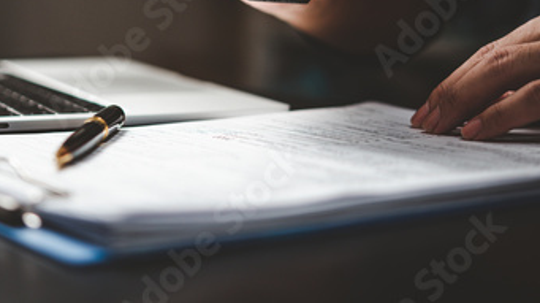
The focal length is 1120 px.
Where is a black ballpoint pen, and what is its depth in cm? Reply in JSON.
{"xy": [91, 135], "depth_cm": 69.3}
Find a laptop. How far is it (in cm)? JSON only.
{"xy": [62, 95], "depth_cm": 86.4}
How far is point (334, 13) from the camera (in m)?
1.05
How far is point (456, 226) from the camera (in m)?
0.63
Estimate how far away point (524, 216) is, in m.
0.65
